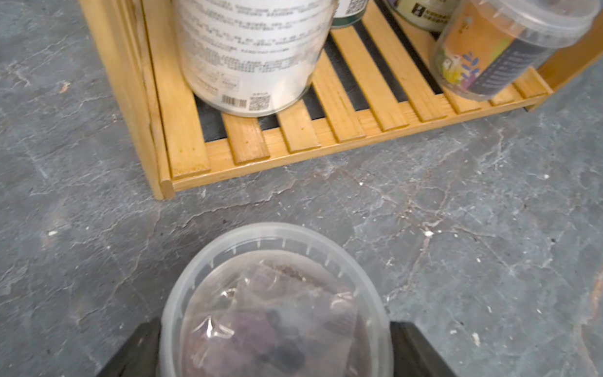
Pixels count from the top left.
Input: How far is point (x=500, y=228) from me, looking through this camera (cm)? Leave out the unit.
Output: 22.1
Input: What's the camera depth reading for point (x=549, y=7) (cm)? Leave out the unit.
Output: 18.7
Input: Which of point (x=402, y=217) or point (x=113, y=308) is the shorter distance from the camera?
Output: point (x=113, y=308)
